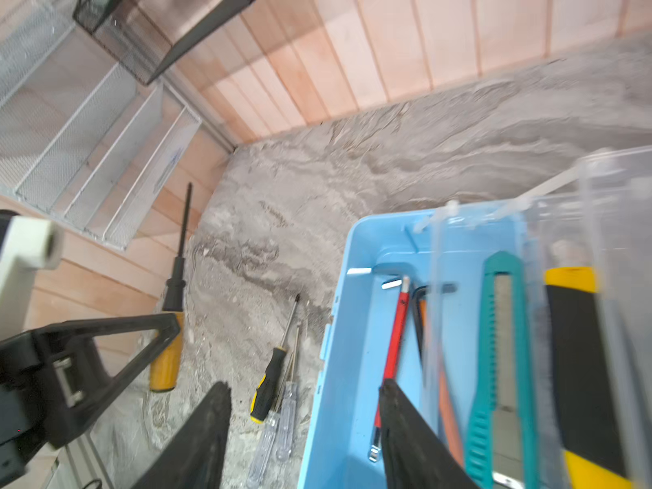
1. Camera-to-small black-and-yellow screwdriver at (269, 385) range in cm? A rough figure will do.
34 centimetres
2. Which object, the teal utility knife at (498, 359) or the black-and-yellow knife at (576, 382), has more distance to the camera?
The teal utility knife
3. From the camera's point of view, is the spot at pixel (218, 80) or the spot at pixel (43, 205) farther away?
The spot at pixel (218, 80)
4. Estimate how far from the lens the spot at pixel (317, 44) is. (in cm) A rough figure will do.
48 centimetres
5. Say whether the spot at pixel (506, 342) is located less than 10 centimetres from the camera that shot this. Return a boolean.
False
6. Depth-wise, the spot at pixel (305, 351) or the spot at pixel (414, 40): which comes first?
The spot at pixel (305, 351)
7. From the small black-and-yellow screwdriver at (269, 385), how far is the teal utility knife at (498, 359) in cm? A rough figure will do.
26 centimetres
